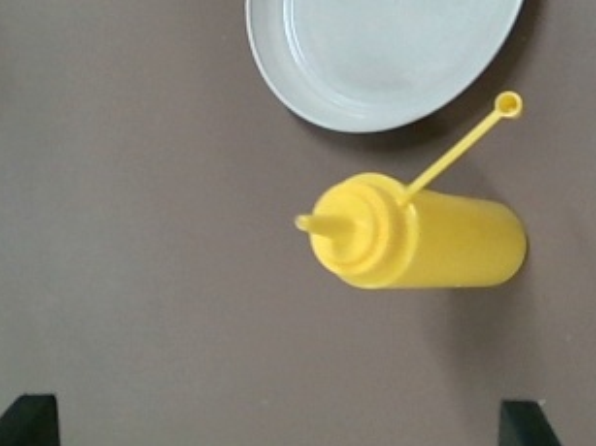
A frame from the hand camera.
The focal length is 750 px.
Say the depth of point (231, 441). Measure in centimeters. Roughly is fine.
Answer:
52 centimeters
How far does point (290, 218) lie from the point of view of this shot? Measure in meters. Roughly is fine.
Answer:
0.50 meters
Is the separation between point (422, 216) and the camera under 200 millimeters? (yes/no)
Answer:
No
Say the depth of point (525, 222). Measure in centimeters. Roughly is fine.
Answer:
41 centimeters
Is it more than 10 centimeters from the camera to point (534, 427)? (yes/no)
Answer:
Yes
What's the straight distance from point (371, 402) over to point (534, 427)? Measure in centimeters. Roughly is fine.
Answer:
33 centimeters
